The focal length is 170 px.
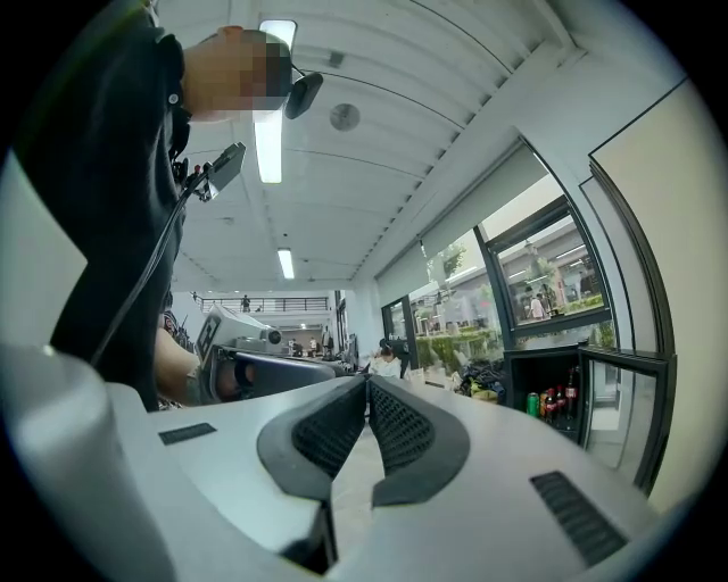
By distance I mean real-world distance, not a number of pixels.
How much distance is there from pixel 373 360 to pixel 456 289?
1.59 m

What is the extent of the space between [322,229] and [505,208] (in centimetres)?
239.1

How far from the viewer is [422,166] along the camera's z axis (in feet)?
5.41

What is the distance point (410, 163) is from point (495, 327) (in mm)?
1949

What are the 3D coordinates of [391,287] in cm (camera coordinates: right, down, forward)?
(47.5, -6.7, 326.4)

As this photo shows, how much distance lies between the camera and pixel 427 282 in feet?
7.64

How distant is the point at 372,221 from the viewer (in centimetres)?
252.1

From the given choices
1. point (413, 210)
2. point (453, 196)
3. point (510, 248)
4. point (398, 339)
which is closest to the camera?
point (510, 248)

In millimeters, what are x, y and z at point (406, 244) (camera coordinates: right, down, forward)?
(645, -743, 2712)

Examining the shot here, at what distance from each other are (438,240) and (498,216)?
80.2cm

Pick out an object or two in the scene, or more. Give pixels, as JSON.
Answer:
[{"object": "soda bottles", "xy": [570, 396]}]

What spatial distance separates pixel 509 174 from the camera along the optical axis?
1129 mm

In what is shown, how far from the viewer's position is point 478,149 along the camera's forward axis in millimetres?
1173

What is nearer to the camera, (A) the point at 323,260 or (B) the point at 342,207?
(B) the point at 342,207

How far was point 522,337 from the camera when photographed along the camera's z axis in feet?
3.86

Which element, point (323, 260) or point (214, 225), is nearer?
point (214, 225)

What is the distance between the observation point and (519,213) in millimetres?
1174

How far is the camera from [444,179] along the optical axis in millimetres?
1575
